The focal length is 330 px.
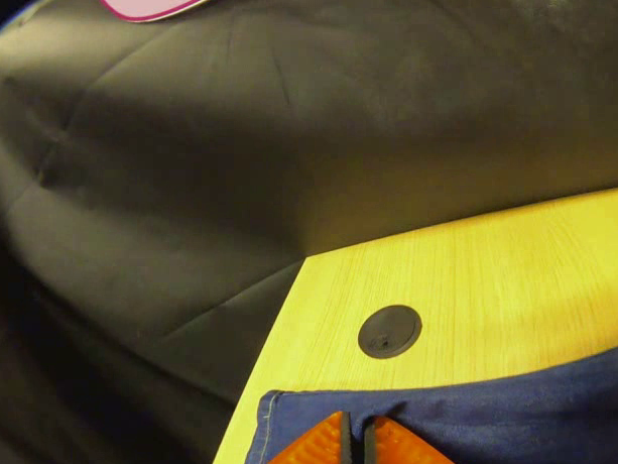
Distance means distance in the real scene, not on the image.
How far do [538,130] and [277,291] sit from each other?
1.207 feet

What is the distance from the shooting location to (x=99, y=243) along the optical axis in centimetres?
39.9

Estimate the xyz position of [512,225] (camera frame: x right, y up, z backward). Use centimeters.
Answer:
(18.6, 1.3, -25.6)

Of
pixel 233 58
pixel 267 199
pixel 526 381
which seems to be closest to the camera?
pixel 526 381

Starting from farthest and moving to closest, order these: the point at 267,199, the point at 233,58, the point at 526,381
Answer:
the point at 267,199 → the point at 233,58 → the point at 526,381

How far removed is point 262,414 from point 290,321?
0.389ft

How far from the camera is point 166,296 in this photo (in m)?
0.446

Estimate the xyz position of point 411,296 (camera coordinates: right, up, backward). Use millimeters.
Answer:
(86, -60, -256)

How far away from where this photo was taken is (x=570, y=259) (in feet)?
0.619

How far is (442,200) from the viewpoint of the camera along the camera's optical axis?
28.6cm

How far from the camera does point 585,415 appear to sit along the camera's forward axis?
87mm

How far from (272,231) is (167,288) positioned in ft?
0.663

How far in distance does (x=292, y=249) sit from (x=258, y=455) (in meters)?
0.262

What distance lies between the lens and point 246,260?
1.330 feet

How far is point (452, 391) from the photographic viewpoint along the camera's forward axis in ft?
0.483

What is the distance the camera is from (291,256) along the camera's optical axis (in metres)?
0.397

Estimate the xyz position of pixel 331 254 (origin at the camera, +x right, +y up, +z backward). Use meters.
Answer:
(0.026, -0.030, -0.382)

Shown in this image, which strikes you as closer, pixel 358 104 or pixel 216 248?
pixel 358 104

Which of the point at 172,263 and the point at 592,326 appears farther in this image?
the point at 172,263

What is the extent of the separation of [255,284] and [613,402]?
0.409m

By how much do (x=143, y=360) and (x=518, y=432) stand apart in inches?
23.77

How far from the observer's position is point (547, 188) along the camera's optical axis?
0.773 ft
